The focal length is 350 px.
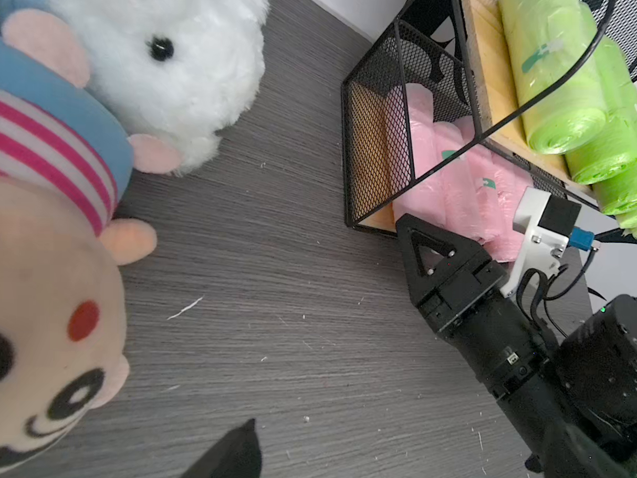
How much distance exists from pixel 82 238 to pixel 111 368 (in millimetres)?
57

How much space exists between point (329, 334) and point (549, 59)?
25.3cm

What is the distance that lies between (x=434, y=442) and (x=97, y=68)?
35.9cm

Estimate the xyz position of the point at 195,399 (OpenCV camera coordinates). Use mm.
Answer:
(-73, 95, 241)

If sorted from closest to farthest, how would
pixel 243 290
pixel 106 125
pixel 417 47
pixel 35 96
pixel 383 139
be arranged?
pixel 35 96
pixel 106 125
pixel 243 290
pixel 383 139
pixel 417 47

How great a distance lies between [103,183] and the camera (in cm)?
20.3

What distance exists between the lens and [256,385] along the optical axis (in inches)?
10.21

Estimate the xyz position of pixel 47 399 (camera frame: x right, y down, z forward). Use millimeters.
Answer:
(-98, 57, 156)

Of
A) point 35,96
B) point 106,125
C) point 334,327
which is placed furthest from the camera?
point 334,327

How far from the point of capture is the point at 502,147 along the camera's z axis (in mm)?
232

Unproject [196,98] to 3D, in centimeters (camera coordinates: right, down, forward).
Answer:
(-6.8, -7.8, 23.2)

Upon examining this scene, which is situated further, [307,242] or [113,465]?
[307,242]

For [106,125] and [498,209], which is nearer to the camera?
[106,125]

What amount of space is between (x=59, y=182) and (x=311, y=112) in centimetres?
22.9

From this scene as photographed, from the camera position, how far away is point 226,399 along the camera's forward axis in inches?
9.79

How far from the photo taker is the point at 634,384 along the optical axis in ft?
0.492

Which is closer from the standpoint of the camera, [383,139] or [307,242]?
[307,242]

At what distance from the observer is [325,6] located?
44.8cm

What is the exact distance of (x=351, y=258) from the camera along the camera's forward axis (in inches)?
13.07

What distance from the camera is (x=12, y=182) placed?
167 mm

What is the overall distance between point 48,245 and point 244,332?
0.134 m

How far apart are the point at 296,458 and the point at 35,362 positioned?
0.174 metres

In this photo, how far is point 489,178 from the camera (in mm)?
391
